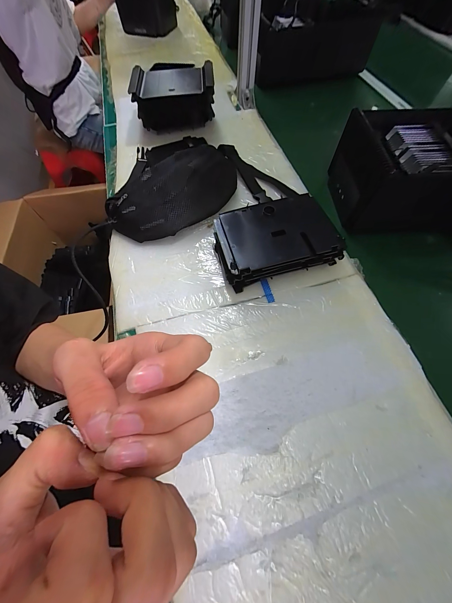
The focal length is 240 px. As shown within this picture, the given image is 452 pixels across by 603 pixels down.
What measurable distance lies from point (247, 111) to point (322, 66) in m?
0.305

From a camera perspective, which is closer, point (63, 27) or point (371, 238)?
point (371, 238)

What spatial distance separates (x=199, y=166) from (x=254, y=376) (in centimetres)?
41.6

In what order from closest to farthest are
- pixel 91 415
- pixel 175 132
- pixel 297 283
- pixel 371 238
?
pixel 91 415 < pixel 297 283 < pixel 371 238 < pixel 175 132

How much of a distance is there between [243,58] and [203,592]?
131.3 centimetres

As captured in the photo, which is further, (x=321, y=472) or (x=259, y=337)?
(x=259, y=337)

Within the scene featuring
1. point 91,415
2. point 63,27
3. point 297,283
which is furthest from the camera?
point 63,27

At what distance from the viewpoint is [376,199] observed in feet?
1.367

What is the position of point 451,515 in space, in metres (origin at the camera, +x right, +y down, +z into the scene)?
(0.252, 0.239, 0.264)

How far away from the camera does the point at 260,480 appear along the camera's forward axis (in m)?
0.288

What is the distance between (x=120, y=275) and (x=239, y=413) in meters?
0.310

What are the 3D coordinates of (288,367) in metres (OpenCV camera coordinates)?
(0.092, 0.098, 0.347)

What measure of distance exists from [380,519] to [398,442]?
0.087 m

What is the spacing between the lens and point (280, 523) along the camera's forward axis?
10.63 inches

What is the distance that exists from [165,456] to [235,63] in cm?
125.0

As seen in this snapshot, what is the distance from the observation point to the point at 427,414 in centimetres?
31.1

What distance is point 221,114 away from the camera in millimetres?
661

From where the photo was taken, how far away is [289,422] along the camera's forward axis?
31.5 centimetres

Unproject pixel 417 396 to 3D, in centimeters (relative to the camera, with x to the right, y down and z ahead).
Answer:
(26.2, 13.0, 32.2)

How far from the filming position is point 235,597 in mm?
245

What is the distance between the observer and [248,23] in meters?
0.691

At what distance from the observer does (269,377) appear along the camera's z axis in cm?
34.2

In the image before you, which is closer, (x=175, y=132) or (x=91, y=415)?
(x=91, y=415)
